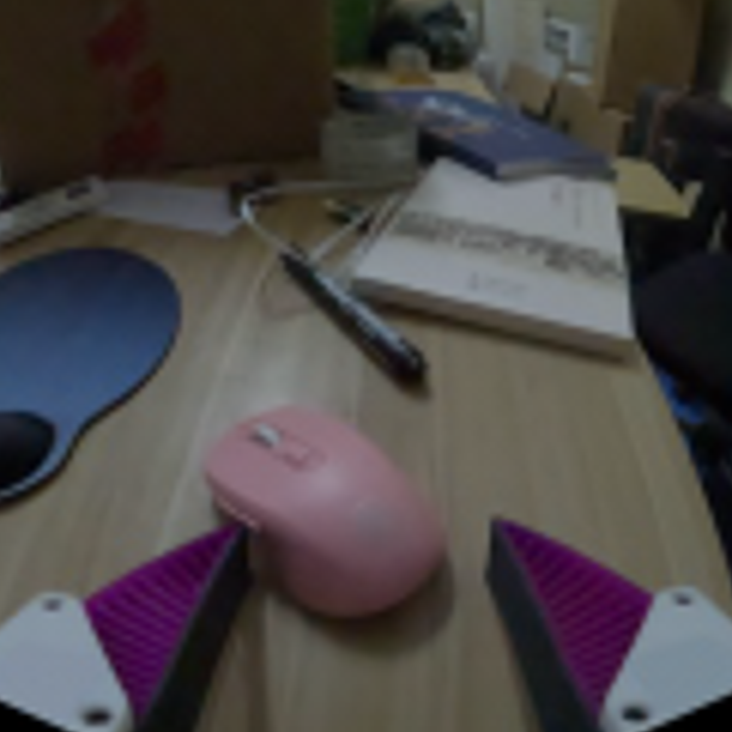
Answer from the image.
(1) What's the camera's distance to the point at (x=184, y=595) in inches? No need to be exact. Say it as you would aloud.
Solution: four inches
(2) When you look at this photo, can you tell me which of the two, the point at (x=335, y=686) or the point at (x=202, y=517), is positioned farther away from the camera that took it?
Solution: the point at (x=202, y=517)
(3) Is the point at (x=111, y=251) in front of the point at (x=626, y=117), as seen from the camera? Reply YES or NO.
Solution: YES
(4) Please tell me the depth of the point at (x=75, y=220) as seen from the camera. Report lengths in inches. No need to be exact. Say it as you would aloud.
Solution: seventeen inches
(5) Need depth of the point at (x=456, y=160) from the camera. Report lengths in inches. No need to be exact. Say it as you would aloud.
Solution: nineteen inches
